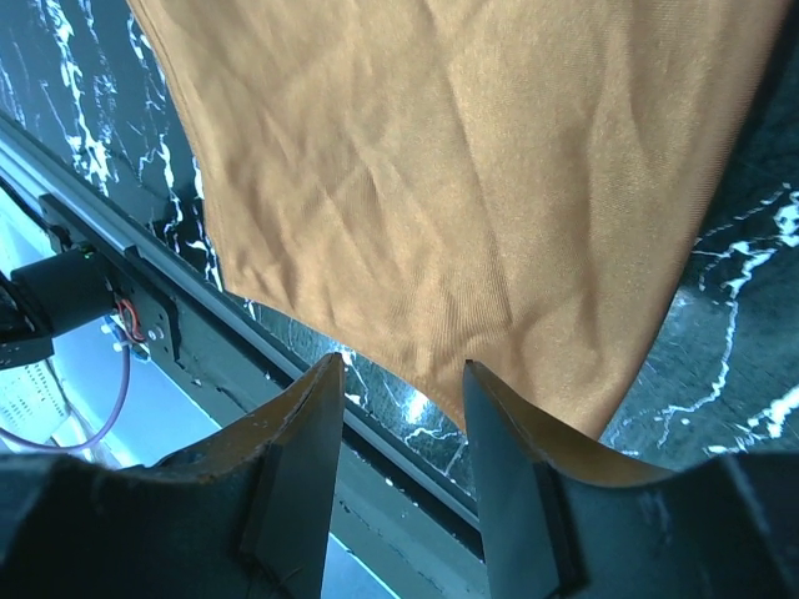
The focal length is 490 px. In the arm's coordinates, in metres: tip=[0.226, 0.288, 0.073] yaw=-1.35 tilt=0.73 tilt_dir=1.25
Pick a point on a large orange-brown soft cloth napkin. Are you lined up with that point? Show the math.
Large orange-brown soft cloth napkin: pixel (447, 181)
Going straight down, the gripper lands at: (497, 290)
Offset right in the picture ≈ -0.024 m
Offset up in the picture ≈ 0.039 m
Picture right, in the arm's axes = (cos(yaw), sin(yaw)) = (cos(-1.35), sin(-1.35)) = (0.219, -0.976)
Picture up, in the arm's axes = (-sin(yaw), cos(yaw)) = (0.976, 0.219)
Move = offset right × picture right + offset up × picture up = -0.024 × (0.219, -0.976) + 0.039 × (0.976, 0.219) = (0.033, 0.032) m
Target = tip + move = (0.226, 0.288) + (0.033, 0.032) = (0.259, 0.320) m
Distance to move = √(0.033² + 0.032²) = 0.046 m
Lined up (within 0.02 m)? 0.046 ≥ 0.02, so no
